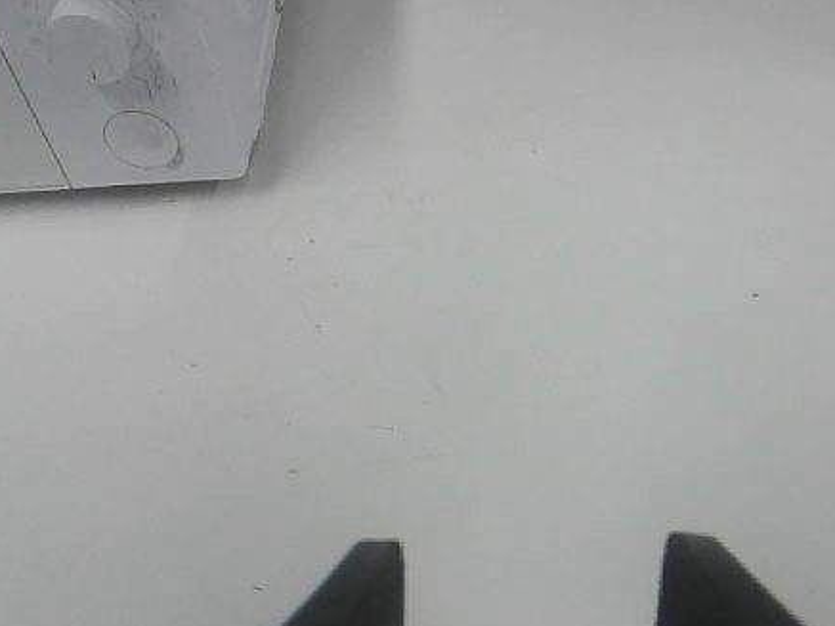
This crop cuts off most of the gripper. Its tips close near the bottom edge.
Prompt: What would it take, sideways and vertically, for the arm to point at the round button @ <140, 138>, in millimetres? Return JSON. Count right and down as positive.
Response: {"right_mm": -188, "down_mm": -4}

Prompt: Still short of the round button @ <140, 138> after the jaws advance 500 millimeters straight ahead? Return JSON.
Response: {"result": false}

